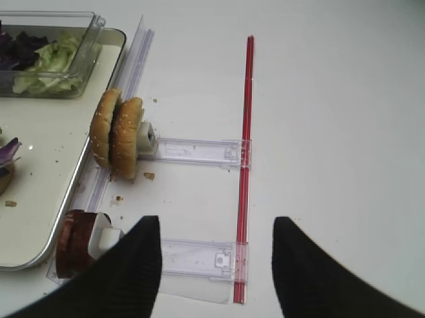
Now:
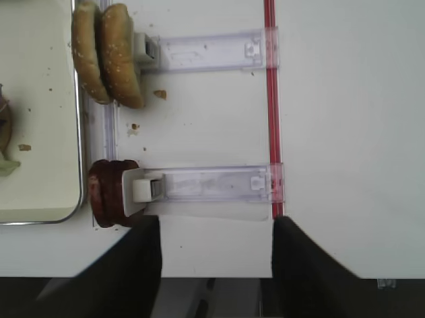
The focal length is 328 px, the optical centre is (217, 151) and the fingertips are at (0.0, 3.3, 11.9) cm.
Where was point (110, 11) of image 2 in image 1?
[131, 98]
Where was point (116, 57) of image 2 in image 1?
[126, 123]
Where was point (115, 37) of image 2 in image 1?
[129, 111]
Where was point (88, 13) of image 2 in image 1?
[115, 92]
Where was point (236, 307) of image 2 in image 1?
out of view
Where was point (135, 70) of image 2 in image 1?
[136, 144]
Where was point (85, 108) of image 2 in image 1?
[79, 179]
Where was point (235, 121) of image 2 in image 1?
[209, 204]
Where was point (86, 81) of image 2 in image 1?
[96, 134]
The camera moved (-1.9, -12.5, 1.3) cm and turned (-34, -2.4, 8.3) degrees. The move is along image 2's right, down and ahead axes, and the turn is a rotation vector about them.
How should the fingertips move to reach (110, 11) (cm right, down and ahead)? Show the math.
Match in image 1: (131, 98)
Lens distortion: small
Without the rotation = (131, 98) rotated by (34, 2.4, -8.3) degrees = (94, -134)
Shift in y = -134 - 11 = -145 px
Pixels from centre = -134 - 151 = -285 px
Depth = (focal length * move down - pixels from centre * move ahead) / shift = (328 * (-12.5) - (-285) * 1.3) / (-145) = (-4100 - (-370.5)) / (-145) = -3729.5 / (-145) = 25.7 cm
Right of the camera = (x - centre x) * depth / focal length = (110 - 217) * 25.7 / 328 = -8.4 cm
Down from the camera = (y - centre y) * depth / focal length = (11 - 151) * 25.7 / 328 = -11.0 cm
Offset = (right, down, depth) - fingertips = (-8.4, -11.0, 25.7) - (0.0, 3.3, 11.9) = (-8.4, -14.3, 13.8) cm
Between the fingers? no
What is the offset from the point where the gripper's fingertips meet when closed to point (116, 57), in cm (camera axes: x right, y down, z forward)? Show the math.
Match in image 1: (126, 123)
Lens distortion: small
Without the rotation = (126, 123) rotated by (34, 2.4, -8.3) degrees = (99, -92)
Shift in y = -92 - 57 = -149 px
Pixels from centre = -92 - 151 = -243 px
Depth = (focal length * move down - pixels from centre * move ahead) / shift = (328 * (-12.5) - (-243) * 1.3) / (-149) = (-4100 - (-315.9)) / (-149) = -3784.1 / (-149) = 25.4 cm
Right of the camera = (x - centre x) * depth / focal length = (116 - 217) * 25.4 / 328 = -7.8 cm
Down from the camera = (y - centre y) * depth / focal length = (57 - 151) * 25.4 / 328 = -7.3 cm
Offset = (right, down, depth) - fingertips = (-7.8, -7.3, 25.4) - (0.0, 3.3, 11.9) = (-7.8, -10.6, 13.5) cm
Between the fingers? no
